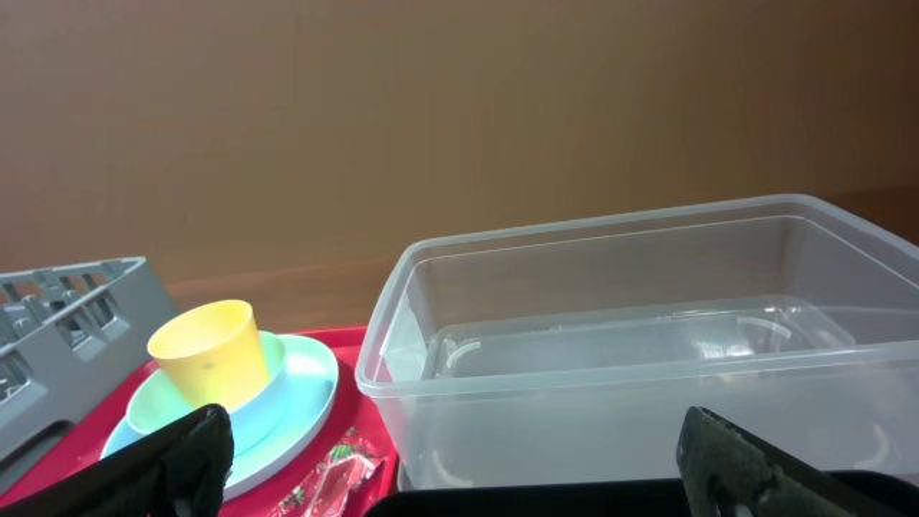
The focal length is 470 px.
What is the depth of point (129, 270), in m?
0.48
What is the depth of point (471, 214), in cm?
62.2
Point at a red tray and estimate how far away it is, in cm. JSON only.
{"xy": [75, 453], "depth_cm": 38.2}
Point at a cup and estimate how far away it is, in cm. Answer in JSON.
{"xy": [203, 346], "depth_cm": 34.6}
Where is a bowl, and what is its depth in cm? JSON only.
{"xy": [158, 407], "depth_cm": 36.9}
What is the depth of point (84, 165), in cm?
64.4
